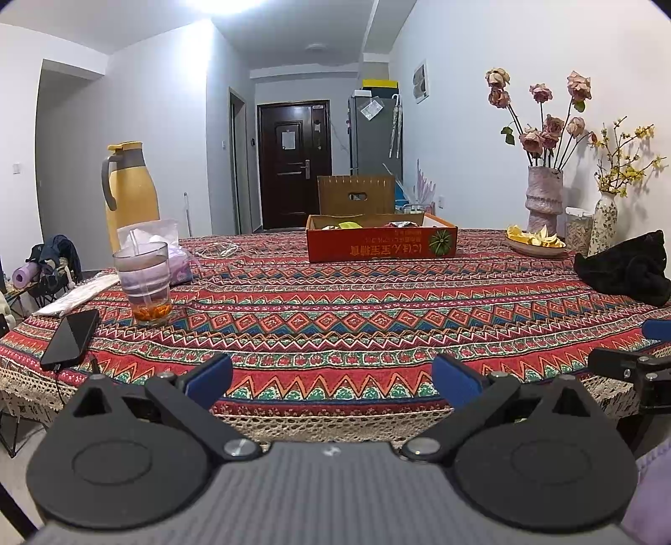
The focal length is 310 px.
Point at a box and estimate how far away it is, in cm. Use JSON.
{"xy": [434, 239], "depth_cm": 64.9}
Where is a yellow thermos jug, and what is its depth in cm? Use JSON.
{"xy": [129, 190], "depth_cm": 58.0}
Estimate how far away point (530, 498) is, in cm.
3.7
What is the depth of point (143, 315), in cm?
38.7
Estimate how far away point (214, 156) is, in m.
2.935
